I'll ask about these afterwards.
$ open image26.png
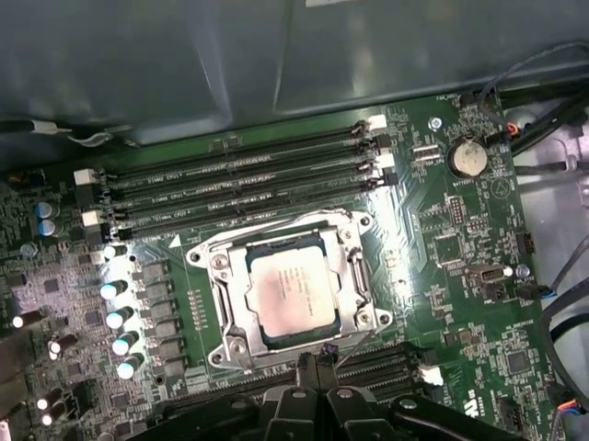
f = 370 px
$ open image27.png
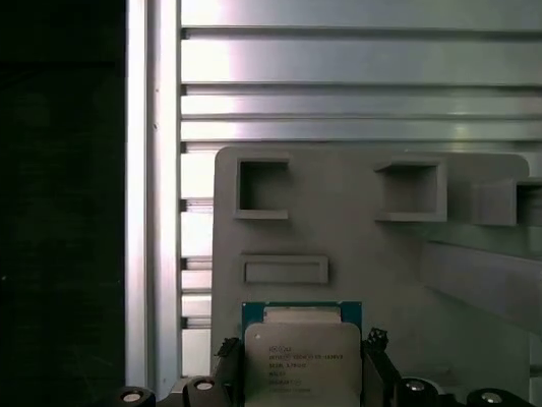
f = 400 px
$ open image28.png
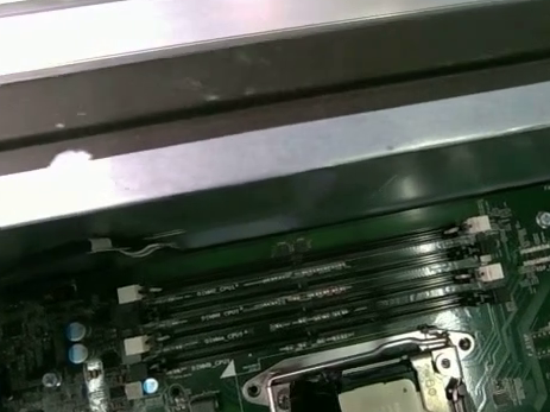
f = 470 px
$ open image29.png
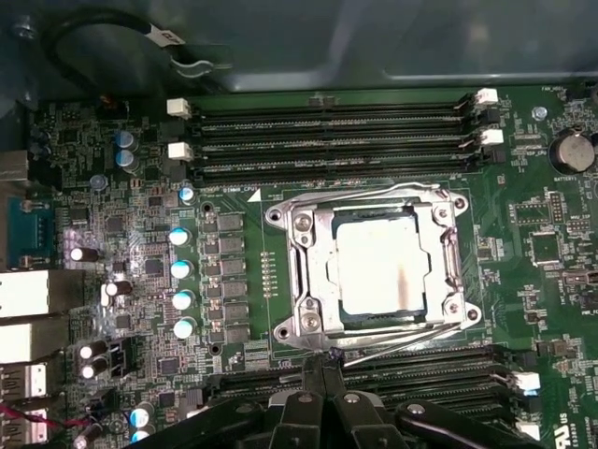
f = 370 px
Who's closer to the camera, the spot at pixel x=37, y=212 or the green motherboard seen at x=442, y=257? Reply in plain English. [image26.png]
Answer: When the spot at pixel x=37, y=212 and the green motherboard seen at x=442, y=257 are compared by distance to the camera, the closer is the spot at pixel x=37, y=212.
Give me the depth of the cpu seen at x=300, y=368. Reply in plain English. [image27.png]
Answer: The distance from the camera to the cpu seen at x=300, y=368 comes out to 14.7 centimetres.
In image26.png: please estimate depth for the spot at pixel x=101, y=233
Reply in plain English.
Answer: The spot at pixel x=101, y=233 lies at roughly 17.5 centimetres from the camera.
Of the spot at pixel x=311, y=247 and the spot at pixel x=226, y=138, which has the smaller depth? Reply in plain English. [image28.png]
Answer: For the spot at pixel x=311, y=247 versus the spot at pixel x=226, y=138, closer to the camera is the spot at pixel x=226, y=138.
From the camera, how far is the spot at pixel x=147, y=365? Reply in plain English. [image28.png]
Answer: The range from the camera to the spot at pixel x=147, y=365 is 18.4 centimetres.
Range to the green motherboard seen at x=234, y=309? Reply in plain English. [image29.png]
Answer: The depth of the green motherboard seen at x=234, y=309 is 16.9 centimetres.
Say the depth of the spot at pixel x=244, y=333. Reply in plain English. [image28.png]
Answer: The spot at pixel x=244, y=333 sits 20.4 centimetres from the camera.
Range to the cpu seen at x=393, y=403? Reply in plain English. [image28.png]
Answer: The cpu seen at x=393, y=403 has a depth from the camera of 19.3 centimetres.
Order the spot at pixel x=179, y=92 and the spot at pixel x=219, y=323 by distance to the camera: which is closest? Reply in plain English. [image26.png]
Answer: Between the spot at pixel x=179, y=92 and the spot at pixel x=219, y=323, the one more in the foreground is the spot at pixel x=179, y=92.
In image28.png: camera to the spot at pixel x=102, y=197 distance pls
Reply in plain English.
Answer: The spot at pixel x=102, y=197 has a depth from the camera of 6.2 centimetres.
